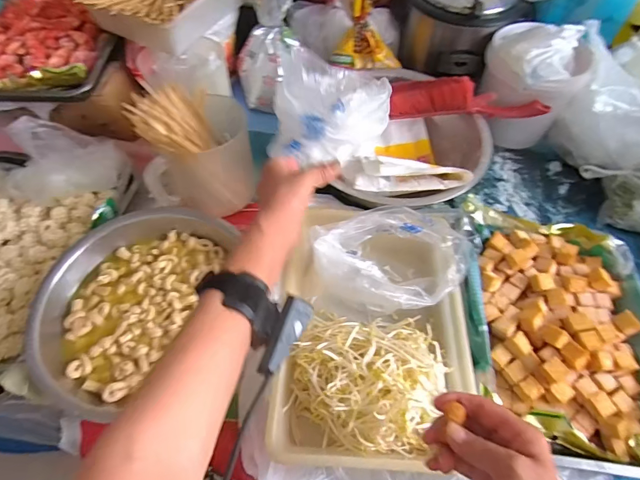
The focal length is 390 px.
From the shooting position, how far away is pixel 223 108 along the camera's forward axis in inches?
28.33

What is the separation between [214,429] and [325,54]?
83.4cm

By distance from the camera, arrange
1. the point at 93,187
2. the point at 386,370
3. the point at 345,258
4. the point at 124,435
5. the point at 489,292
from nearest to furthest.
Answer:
the point at 124,435
the point at 386,370
the point at 345,258
the point at 489,292
the point at 93,187

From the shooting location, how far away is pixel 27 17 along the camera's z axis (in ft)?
2.546

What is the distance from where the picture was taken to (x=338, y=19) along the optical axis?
0.861 metres

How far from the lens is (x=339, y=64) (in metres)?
0.867

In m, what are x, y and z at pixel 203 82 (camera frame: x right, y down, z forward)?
(-0.237, -0.324, 0.792)

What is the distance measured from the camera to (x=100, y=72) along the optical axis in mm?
744

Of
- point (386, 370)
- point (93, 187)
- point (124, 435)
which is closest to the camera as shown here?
point (124, 435)

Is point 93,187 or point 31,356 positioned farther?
point 93,187

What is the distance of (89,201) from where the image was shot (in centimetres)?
71.5

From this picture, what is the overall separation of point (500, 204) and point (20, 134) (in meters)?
0.896

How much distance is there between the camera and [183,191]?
70.8cm

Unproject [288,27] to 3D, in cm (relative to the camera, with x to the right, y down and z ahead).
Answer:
(-7.3, -49.9, 89.6)

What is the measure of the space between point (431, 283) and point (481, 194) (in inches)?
11.62

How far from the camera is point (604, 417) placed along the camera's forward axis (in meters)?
0.530

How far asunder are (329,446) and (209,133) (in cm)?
55.3

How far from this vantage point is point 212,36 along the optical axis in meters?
0.818

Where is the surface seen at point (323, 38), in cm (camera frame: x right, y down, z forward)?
(0.9, -46.5, 87.9)

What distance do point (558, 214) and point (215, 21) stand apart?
0.807 meters

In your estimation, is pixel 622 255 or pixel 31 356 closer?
pixel 31 356

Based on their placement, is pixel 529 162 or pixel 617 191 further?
pixel 529 162

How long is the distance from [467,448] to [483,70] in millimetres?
779
